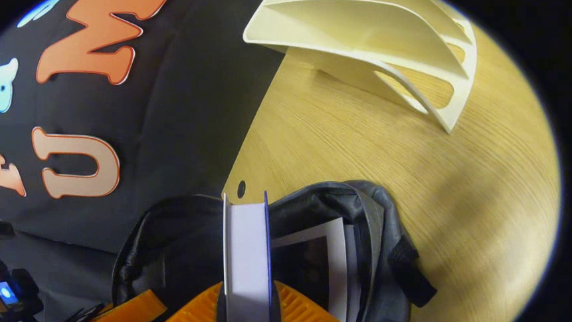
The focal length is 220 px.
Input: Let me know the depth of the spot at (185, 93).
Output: 18.9 inches
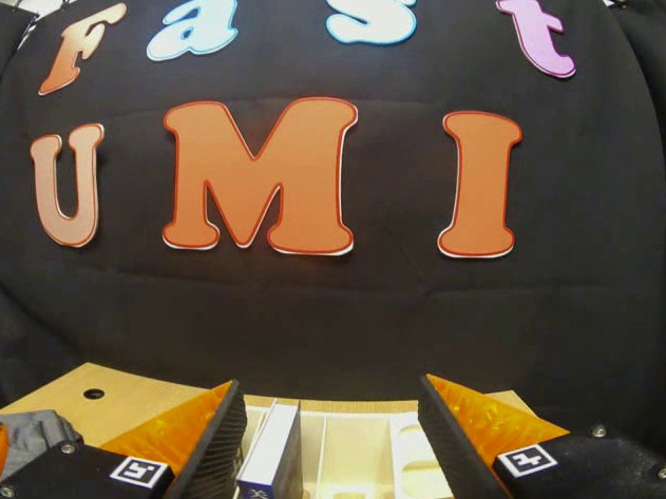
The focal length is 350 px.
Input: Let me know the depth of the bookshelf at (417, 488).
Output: 9.5 inches
